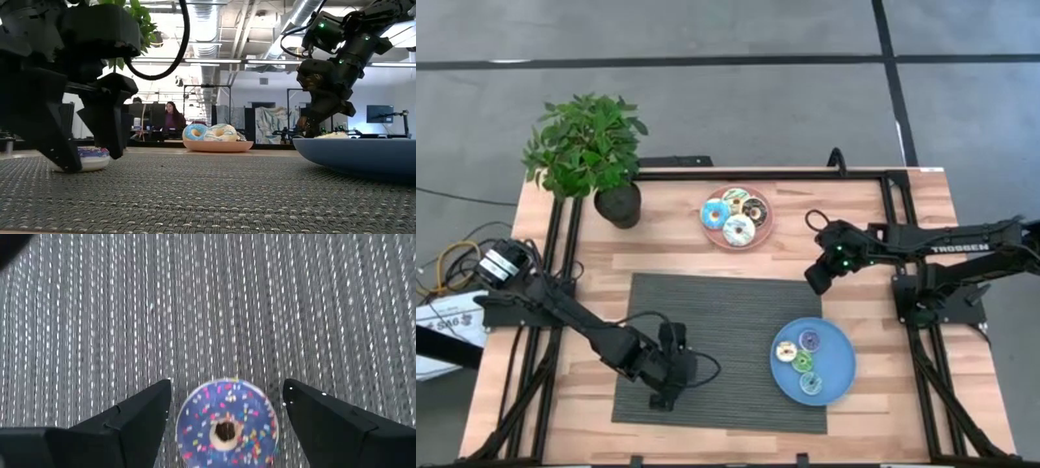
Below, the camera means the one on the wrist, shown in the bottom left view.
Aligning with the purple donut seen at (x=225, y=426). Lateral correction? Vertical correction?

left by 0.3 cm, then down by 1.2 cm

